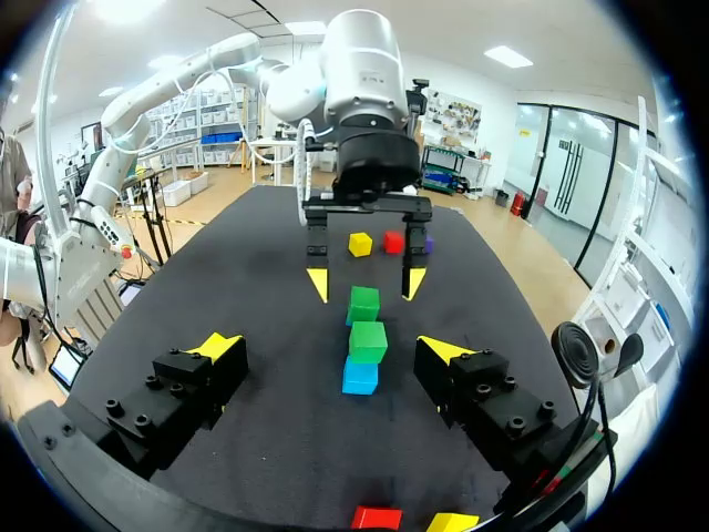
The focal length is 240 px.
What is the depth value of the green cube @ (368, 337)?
8 inches

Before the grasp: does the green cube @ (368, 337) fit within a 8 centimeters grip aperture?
yes

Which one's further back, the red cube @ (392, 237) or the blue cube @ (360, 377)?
the red cube

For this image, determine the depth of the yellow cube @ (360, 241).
16 inches

